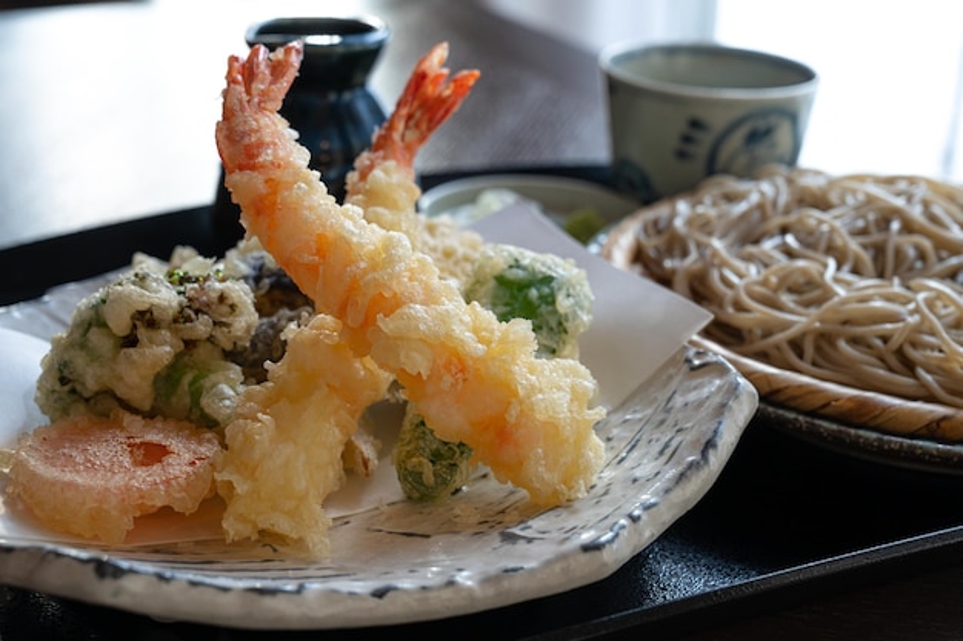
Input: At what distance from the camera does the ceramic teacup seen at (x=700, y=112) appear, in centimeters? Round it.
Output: 62 cm
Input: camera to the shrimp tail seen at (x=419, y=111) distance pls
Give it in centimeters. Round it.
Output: 49 cm
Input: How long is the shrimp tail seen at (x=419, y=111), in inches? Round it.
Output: 2 in
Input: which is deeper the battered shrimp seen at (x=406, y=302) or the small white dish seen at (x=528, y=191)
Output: the small white dish
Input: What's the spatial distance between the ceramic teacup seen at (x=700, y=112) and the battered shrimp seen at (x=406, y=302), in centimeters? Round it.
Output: 24 cm
